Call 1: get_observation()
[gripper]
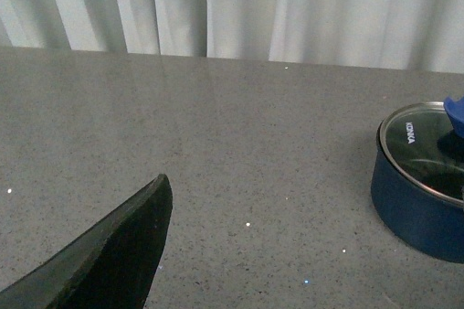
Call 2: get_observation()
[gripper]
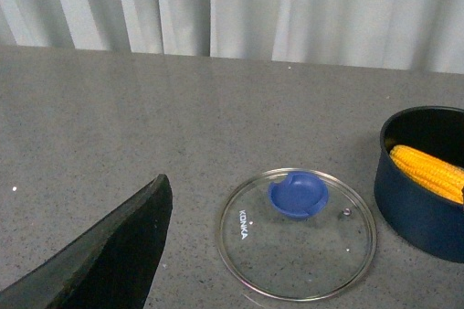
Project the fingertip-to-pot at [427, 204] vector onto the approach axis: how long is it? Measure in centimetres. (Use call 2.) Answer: 16.8
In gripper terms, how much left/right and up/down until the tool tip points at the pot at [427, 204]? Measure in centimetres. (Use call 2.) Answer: 12.6 right; 16.8 down
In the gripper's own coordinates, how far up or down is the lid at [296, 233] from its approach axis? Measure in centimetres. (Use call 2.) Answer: 23.1 down
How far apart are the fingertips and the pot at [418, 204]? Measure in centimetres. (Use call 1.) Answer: 27.0
